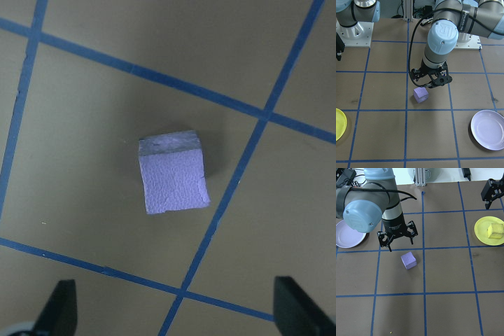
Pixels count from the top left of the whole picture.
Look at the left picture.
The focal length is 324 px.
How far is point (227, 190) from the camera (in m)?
0.346
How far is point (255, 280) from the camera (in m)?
0.387
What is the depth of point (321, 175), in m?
0.336
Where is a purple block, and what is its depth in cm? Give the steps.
Pixel: (173, 181)
Edge pixels: (141, 177), (204, 167)
Size in the image = sqrt((204 - 141)**2 + (177 - 167)**2) = 64 px
Physical size ~ 5.5 cm
Distance from the camera = focal length * physical size / size in the image = 324 * 5.5 / 64 = 27.8 cm
